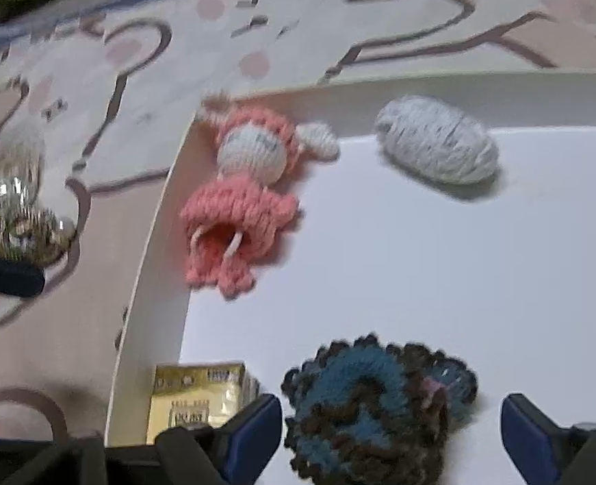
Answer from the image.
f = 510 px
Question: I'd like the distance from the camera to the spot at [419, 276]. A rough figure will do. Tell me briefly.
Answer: That's 29 cm.

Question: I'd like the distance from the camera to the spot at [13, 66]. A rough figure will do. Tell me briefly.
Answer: That's 56 cm.

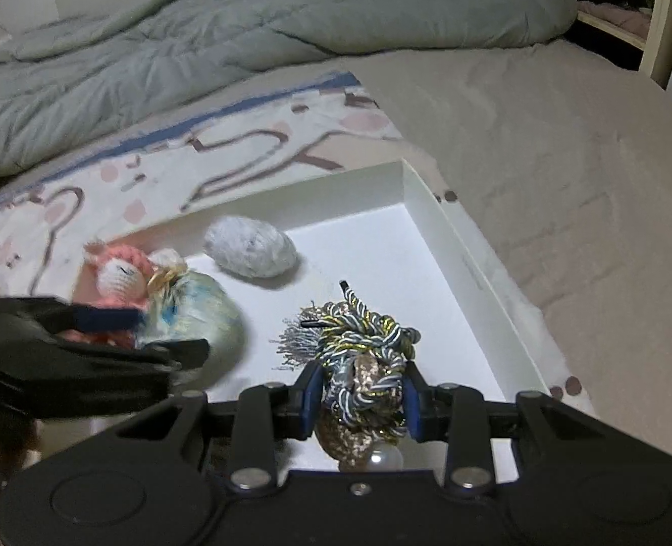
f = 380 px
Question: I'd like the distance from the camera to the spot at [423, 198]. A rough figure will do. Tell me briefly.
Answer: That's 30 cm.

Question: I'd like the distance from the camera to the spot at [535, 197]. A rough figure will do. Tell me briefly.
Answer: That's 37 cm.

